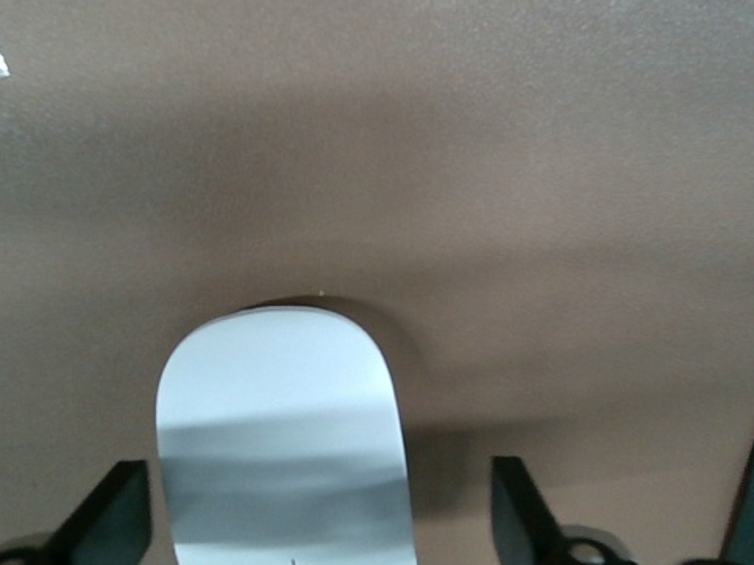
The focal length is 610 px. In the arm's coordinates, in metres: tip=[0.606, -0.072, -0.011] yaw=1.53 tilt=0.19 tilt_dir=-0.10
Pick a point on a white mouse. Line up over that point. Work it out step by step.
White mouse: pixel (288, 465)
Going straight down, the gripper lands at: (322, 472)
Offset right in the picture ≈ -0.007 m
Offset up in the picture ≈ 0.015 m
Picture right, in the arm's axes = (cos(yaw), sin(yaw)) = (cos(1.53), sin(1.53)) = (0.041, 0.999)
Picture up, in the arm's axes = (-sin(yaw), cos(yaw)) = (-0.999, 0.041)
Move = offset right · picture right + offset up · picture up = -0.007 · (0.041, 0.999) + 0.015 · (-0.999, 0.041) = (-0.015, -0.006) m
Goal = tip + move = (0.606, -0.072) + (-0.015, -0.006) = (0.591, -0.078) m
Length of the move = √((-0.015)² + (-0.006)²) = 0.016 m
Lined up to begin with (within 0.02 m)? 0.016 < 0.02, so yes
